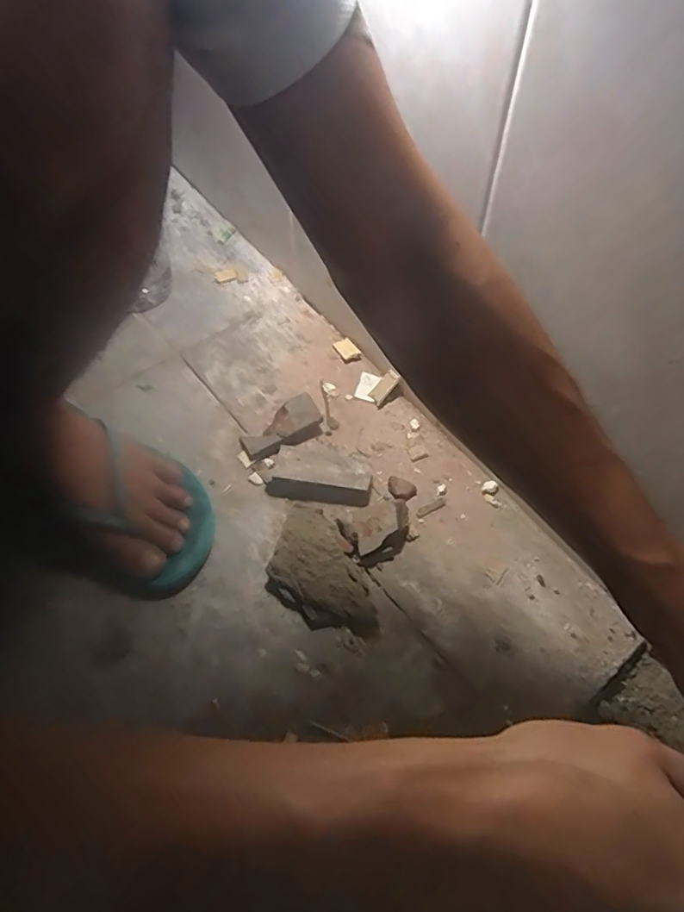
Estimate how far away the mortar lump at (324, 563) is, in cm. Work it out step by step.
Endpoints: (278, 537), (378, 627)
Physical span: about 11.0 cm
Span in pixels = sqrt((378 - 278)^2 + (627 - 537)^2) = 135 px
Focal length: about 540 px
Depth = focal length * physical span / span in pixels = 540 * 11.0 / 135 = 44.0 cm
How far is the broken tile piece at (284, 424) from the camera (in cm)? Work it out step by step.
Endpoints: (241, 449), (319, 410)
Physical span: about 8.5 cm
Span in pixels = sqrt((319 - 241)^2 + (449 - 410)^2) = 87 px
Depth = focal length * physical span / span in pixels = 540 * 8.5 / 87 = 52.8 cm
